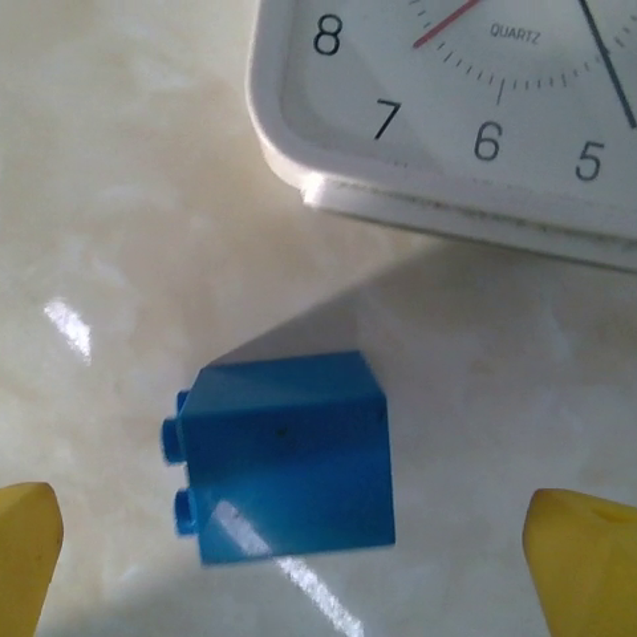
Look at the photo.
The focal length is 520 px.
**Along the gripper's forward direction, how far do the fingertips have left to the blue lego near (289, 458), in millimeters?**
The blue lego near (289, 458) is 6 mm ahead.

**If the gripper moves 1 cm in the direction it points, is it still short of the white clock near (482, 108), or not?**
Yes

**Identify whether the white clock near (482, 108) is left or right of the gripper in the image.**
Should be right.

